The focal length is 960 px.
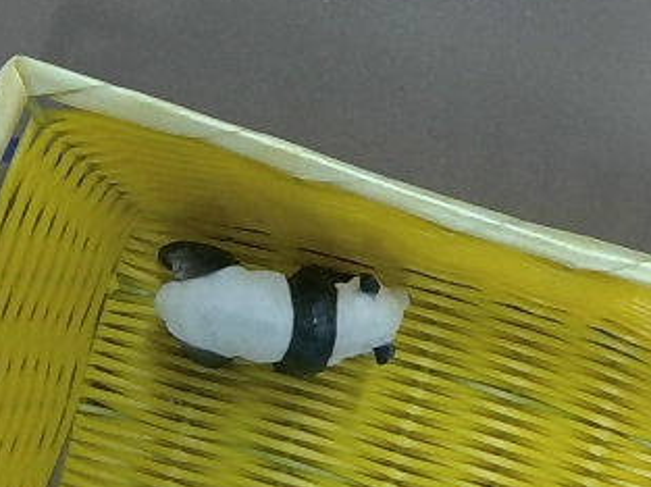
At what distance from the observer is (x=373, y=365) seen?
13.90 inches

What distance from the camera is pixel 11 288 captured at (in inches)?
12.31

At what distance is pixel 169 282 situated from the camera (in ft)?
1.146

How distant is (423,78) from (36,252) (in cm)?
15.1

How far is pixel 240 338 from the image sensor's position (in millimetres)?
309

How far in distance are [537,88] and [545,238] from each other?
0.314ft

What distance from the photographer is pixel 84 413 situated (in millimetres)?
352

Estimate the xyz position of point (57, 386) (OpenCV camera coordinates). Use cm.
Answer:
(-9.2, 4.8, 34.3)

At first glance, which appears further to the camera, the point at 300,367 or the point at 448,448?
the point at 448,448

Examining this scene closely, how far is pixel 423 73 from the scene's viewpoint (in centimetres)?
36.0

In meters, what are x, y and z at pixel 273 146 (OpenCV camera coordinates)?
(-0.016, -0.029, 0.289)

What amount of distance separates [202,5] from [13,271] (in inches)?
4.75

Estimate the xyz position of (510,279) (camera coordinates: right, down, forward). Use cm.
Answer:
(6.3, 1.2, 32.7)

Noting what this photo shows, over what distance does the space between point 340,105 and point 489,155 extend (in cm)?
6.0

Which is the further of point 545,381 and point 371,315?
point 545,381

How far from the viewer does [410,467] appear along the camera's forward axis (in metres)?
0.352

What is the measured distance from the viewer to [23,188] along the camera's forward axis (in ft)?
1.001

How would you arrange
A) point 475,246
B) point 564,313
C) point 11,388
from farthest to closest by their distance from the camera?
point 564,313 > point 11,388 > point 475,246

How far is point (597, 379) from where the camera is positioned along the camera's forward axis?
35.2 centimetres

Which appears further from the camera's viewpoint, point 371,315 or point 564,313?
point 564,313

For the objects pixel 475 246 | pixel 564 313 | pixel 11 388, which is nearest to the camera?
pixel 475 246

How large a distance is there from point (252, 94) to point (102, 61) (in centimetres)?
5.7

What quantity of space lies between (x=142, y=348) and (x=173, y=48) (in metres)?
0.110
